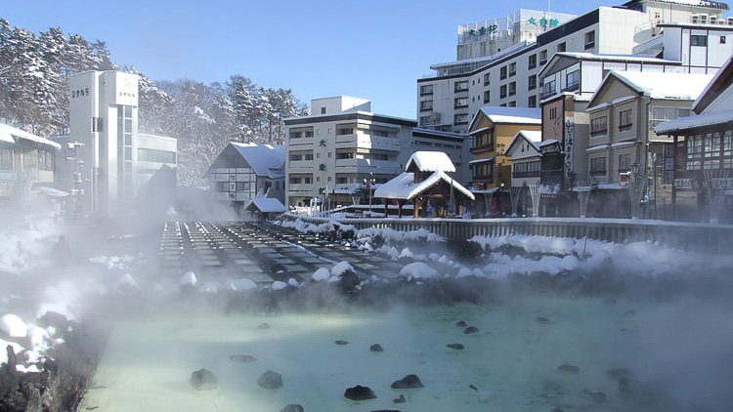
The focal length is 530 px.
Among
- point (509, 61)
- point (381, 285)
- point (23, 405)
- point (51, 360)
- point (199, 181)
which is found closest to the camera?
point (23, 405)

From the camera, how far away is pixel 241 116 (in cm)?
6788

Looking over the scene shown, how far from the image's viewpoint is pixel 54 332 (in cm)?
838

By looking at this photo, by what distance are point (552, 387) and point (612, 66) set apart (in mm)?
31306

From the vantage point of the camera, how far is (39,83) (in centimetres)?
4019

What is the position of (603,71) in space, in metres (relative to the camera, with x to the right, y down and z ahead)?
(15.27, -8.66, 34.12)

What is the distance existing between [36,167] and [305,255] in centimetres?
2026

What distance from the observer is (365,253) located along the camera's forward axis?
994 inches

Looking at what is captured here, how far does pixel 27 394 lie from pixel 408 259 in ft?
53.1

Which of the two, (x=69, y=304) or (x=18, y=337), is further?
(x=69, y=304)

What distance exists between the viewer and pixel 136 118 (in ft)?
135

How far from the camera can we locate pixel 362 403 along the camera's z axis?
7.63 meters

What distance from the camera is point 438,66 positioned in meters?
70.1

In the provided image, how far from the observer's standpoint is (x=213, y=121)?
60469 millimetres

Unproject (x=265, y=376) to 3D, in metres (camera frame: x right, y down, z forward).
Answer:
(-1.60, 2.69, 8.37)

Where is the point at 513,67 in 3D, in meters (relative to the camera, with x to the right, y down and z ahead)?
(14.52, -13.65, 52.28)

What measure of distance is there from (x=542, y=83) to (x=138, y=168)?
33.6 metres

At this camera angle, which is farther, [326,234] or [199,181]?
[199,181]

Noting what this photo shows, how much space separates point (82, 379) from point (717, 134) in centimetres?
2170

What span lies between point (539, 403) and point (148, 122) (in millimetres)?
51643

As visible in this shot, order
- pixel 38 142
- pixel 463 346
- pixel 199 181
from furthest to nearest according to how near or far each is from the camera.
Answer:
pixel 199 181 > pixel 38 142 > pixel 463 346

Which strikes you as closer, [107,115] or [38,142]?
[38,142]

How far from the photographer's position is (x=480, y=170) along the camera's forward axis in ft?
147
